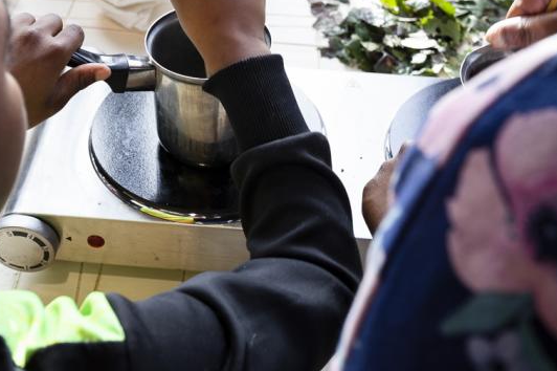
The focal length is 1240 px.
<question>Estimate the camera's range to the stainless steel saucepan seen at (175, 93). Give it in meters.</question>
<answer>0.957</answer>
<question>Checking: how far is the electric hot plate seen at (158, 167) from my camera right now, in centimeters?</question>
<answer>99.1</answer>
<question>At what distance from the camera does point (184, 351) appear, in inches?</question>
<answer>31.5</answer>
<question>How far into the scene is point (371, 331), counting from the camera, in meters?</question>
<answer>0.665</answer>
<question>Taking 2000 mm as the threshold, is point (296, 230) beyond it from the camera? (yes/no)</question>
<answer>no</answer>
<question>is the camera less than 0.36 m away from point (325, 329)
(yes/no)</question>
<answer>no</answer>
